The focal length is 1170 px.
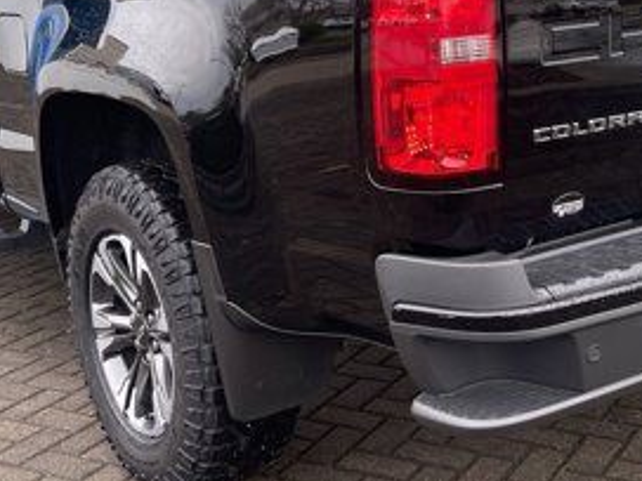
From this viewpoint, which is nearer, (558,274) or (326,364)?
(558,274)

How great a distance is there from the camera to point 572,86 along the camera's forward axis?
230 centimetres

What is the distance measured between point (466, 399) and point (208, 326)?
0.78 m

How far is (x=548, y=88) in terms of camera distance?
2265 millimetres

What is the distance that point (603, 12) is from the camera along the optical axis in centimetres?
232

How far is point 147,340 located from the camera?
324 centimetres

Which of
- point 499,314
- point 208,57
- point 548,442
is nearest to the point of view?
point 499,314

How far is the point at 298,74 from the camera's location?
242cm

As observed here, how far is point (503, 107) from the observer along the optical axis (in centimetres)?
222

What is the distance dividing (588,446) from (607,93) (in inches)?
53.8

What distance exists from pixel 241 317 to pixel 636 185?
945 millimetres

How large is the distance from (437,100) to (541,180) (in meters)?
0.29

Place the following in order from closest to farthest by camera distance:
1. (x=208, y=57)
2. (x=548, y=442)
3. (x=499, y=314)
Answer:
(x=499, y=314)
(x=208, y=57)
(x=548, y=442)

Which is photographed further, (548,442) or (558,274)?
(548,442)

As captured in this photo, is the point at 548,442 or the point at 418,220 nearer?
the point at 418,220

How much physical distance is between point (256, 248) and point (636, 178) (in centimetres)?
85

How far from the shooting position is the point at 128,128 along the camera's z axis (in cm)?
327

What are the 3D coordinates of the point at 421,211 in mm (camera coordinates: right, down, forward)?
(195, -58, 2273)

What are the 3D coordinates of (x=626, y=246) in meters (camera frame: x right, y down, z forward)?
(0.64, 0.01, 2.41)

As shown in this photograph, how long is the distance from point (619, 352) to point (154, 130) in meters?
1.41

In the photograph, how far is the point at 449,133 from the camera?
2211 mm

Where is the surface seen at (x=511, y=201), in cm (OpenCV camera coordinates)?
(37, -8, 229)

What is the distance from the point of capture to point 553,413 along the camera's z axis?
2245 millimetres
